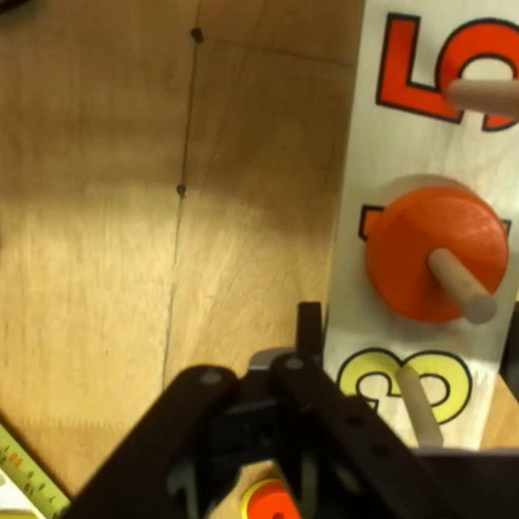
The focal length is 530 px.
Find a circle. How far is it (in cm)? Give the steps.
Position in the image: (406, 253)
Opposite edges: (374, 288), (498, 217)
Apparent span = √((498 − 374)² + (288 − 217)²) = 143 px
Real span ≈ 3.7 cm
Distance from the camera = focal length × real span / apparent span = 530 × 3.7 / 143 = 13.7 cm
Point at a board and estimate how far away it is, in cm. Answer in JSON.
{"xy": [406, 155], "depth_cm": 13.8}
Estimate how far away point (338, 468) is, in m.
0.087
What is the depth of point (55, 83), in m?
0.228
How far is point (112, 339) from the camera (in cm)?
27.4
